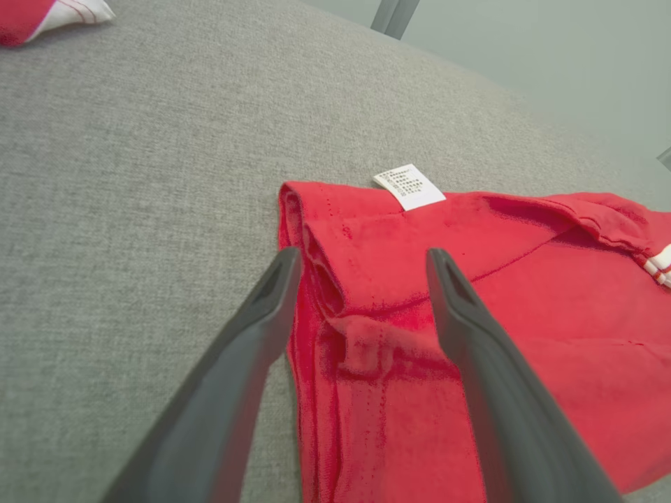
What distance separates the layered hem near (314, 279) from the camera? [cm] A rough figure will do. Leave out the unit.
13

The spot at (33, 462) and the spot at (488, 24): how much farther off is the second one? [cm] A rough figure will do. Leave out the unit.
55

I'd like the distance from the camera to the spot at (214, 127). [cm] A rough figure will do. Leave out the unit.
16

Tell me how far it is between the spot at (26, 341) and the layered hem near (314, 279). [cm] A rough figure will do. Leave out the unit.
9

